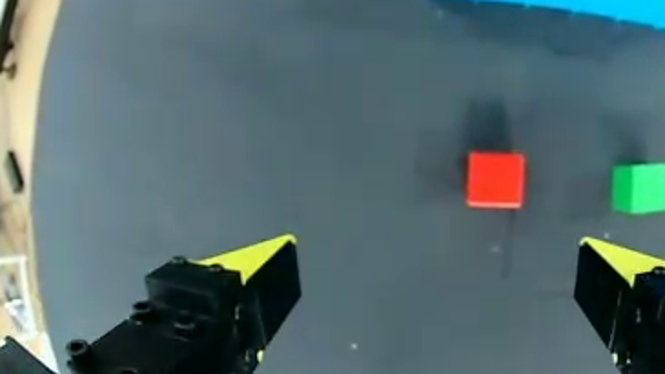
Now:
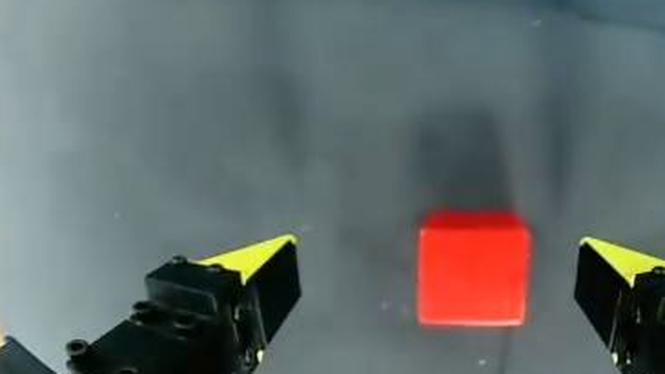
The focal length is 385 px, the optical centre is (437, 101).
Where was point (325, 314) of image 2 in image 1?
[402, 219]
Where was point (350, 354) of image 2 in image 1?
[415, 246]
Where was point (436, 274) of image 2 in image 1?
[478, 176]
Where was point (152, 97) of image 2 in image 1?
[284, 84]
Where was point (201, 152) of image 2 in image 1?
[325, 119]
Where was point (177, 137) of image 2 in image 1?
[306, 110]
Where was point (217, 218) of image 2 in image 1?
[334, 160]
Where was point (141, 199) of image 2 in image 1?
[269, 152]
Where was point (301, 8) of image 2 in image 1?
[395, 37]
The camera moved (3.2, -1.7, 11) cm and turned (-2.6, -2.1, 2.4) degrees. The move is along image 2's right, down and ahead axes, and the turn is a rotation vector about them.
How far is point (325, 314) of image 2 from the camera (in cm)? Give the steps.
In image 1: (402, 219)
Lens distortion: too large to triangulate
Depth ≈ 12.3 cm
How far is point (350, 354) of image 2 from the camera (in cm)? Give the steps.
In image 1: (415, 246)
Lens distortion: too large to triangulate
Depth ≈ 12.1 cm
